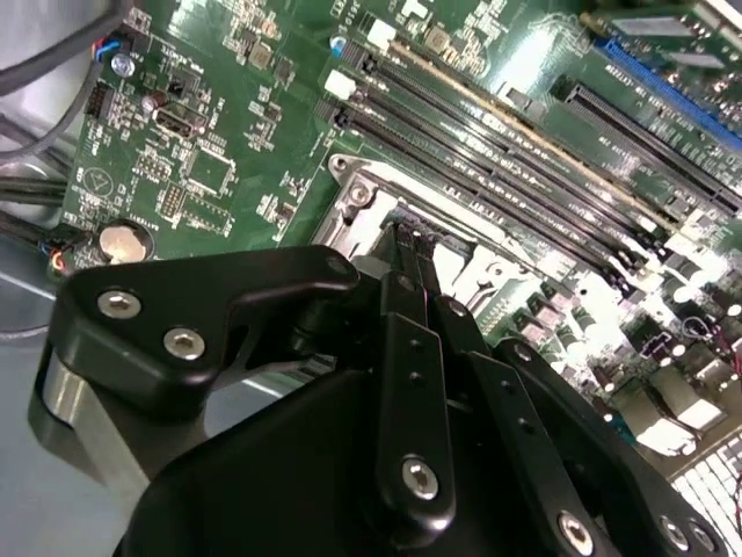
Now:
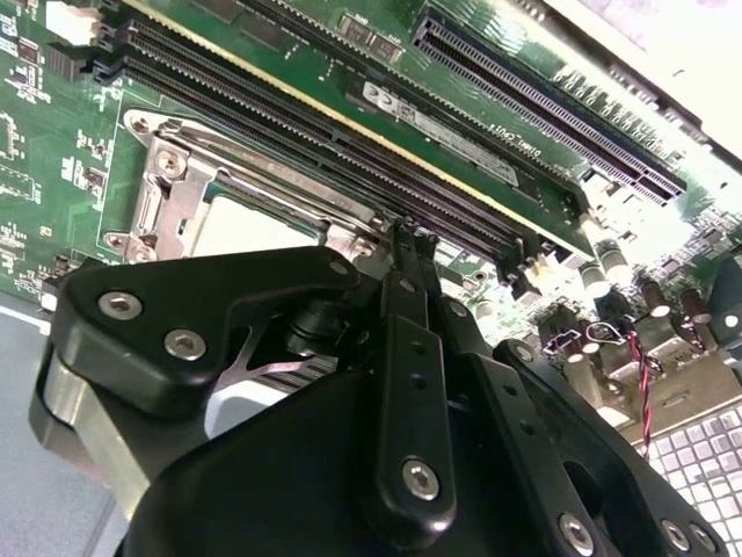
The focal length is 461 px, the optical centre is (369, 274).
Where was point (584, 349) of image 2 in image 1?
[673, 352]
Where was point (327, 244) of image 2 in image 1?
[472, 261]
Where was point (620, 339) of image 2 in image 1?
[709, 335]
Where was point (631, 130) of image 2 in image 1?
[702, 165]
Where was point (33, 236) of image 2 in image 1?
hidden
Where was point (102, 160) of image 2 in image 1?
[296, 196]
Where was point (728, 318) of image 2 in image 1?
out of view
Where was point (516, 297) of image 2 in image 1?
[627, 297]
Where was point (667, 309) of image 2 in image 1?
[738, 308]
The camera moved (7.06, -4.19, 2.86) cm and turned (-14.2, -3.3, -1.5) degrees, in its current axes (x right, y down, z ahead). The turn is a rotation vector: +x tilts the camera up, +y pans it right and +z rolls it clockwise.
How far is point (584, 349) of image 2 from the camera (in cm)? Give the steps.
Same point in image 1: (673, 352)
Lens distortion: small
Corrected for the turn = (673, 352) rotated by (14.2, 3.3, 1.5) degrees = (707, 246)
Shift in x = 707 - 584 = 123 px
Pixels from centre = 707 - 369 = 338 px
Depth = (focal length * move right - pixels from centre * move ahead) / shift = (461 * 7.06 - 338 * 2.86) / 123 = (3254.66 - 966.68) / 123 = 2287.98 / 123 = 18.6 cm
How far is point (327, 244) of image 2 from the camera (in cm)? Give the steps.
Same point in image 1: (472, 261)
Lens distortion: small
Corrected for the turn = (472, 261) rotated by (14.2, 3.3, 1.5) degrees = (507, 146)
Shift in x = 507 - 327 = 180 px
Pixels from centre = 507 - 369 = 138 px
Depth = (focal length * move right - pixels from centre * move ahead) / shift = (461 * 7.06 - 138 * 2.86) / 180 = (3254.66 - 394.68) / 180 = 2859.98 / 180 = 15.9 cm
